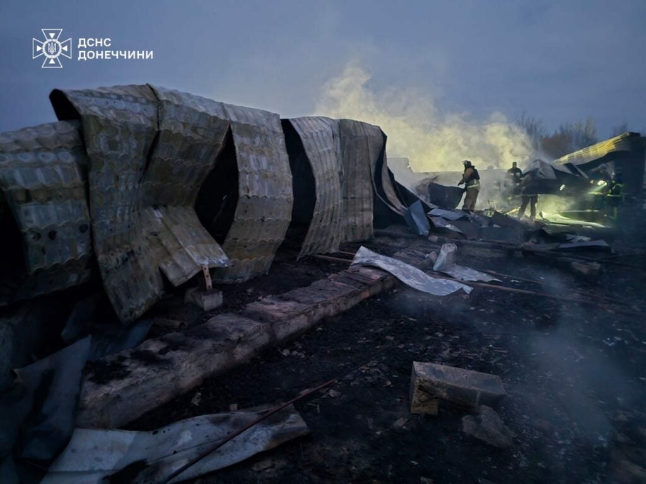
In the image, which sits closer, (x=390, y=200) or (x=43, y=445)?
(x=43, y=445)

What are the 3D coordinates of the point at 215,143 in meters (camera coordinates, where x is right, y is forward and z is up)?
(-1.20, 3.89, 1.10)

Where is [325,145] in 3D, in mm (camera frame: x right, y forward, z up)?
(38, 6016, 1662)

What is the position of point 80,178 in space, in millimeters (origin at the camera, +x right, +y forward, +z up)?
(-1803, 2588, 471)

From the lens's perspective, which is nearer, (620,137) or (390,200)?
(390,200)

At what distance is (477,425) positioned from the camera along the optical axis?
2119mm

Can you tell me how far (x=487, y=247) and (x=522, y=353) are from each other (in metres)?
4.32

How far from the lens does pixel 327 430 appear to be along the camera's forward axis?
2.09 m

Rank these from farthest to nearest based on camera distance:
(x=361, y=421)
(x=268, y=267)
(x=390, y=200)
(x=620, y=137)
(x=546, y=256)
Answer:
(x=620, y=137) → (x=390, y=200) → (x=546, y=256) → (x=268, y=267) → (x=361, y=421)

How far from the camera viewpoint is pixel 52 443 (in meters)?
1.65

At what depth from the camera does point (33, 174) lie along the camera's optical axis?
90.6 inches

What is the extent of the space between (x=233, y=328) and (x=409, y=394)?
4.75ft

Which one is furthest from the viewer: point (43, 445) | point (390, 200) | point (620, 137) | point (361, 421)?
point (620, 137)

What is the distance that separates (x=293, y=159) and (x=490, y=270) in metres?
4.02

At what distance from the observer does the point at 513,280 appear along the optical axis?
5.45m

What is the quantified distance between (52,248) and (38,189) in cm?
41

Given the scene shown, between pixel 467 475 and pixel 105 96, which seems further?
pixel 105 96

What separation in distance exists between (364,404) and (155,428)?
51.2 inches

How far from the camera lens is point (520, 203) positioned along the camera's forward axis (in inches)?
621

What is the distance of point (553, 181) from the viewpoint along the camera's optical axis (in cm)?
1389

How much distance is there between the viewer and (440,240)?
7914mm

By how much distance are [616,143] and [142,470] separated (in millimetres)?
22573

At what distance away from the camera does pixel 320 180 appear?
577cm
